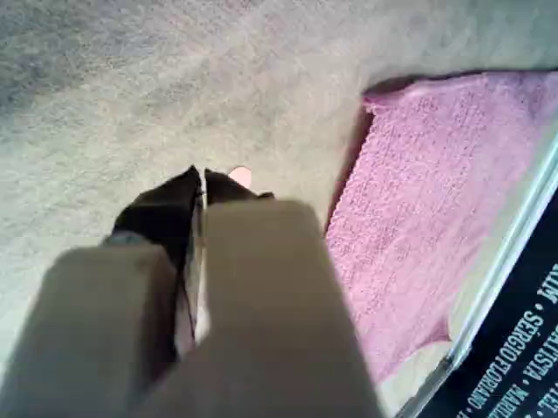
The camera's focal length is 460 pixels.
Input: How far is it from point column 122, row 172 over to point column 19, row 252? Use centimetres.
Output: Around 2.6 cm
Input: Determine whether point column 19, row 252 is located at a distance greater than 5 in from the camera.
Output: No
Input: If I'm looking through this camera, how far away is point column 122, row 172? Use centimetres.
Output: Around 9.7 cm
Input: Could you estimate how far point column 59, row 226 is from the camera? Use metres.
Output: Around 0.094 m
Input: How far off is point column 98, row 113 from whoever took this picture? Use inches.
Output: Around 3.4 in
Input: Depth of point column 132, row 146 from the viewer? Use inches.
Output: Around 3.8 in
